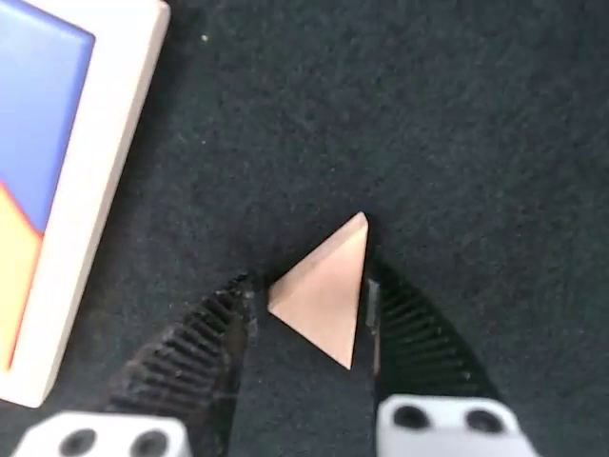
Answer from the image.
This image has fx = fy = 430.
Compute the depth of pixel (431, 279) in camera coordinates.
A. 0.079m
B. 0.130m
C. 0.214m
B
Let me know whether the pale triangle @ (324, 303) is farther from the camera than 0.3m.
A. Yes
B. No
B
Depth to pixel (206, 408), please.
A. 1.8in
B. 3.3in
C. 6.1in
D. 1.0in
B
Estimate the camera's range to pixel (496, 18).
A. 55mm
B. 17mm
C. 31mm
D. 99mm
D
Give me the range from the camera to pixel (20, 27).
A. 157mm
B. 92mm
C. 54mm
B
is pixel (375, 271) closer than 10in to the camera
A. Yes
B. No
A
